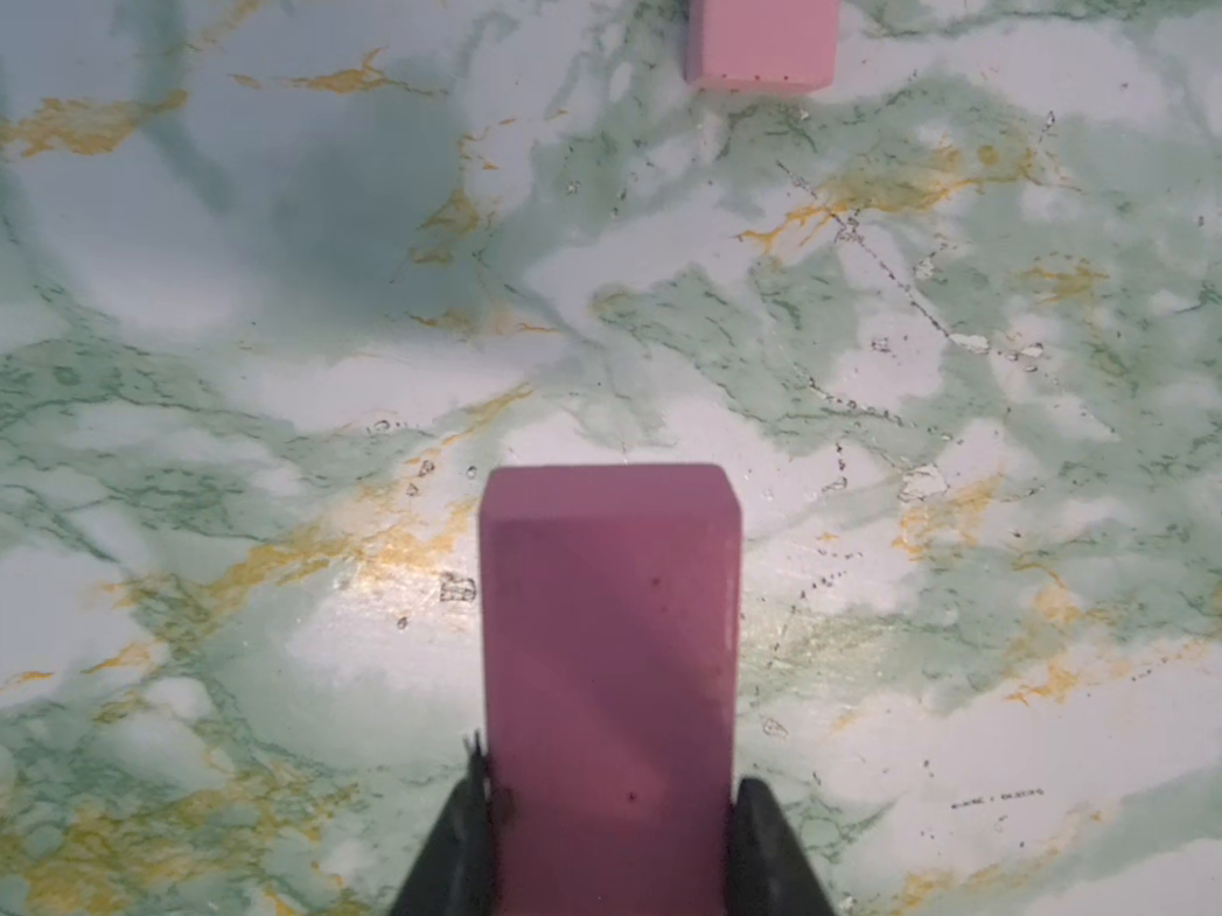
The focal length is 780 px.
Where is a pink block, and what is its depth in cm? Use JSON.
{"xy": [611, 547], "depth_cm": 8.0}
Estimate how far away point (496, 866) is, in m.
0.087
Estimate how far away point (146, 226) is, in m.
0.171
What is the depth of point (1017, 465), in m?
0.210
